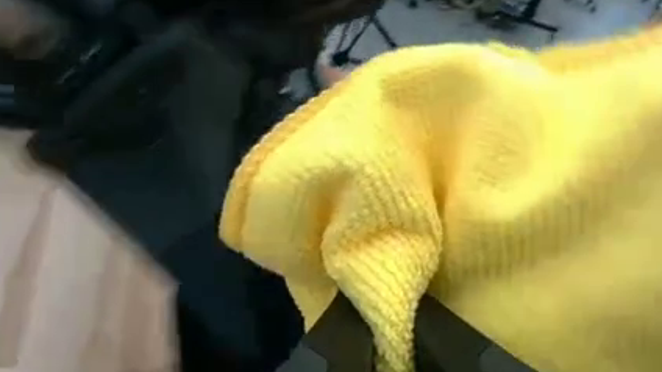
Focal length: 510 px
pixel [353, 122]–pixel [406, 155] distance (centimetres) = 1.1
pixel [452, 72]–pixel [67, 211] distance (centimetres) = 28.1
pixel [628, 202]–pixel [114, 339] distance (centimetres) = 23.6
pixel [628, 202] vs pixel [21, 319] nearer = pixel [628, 202]
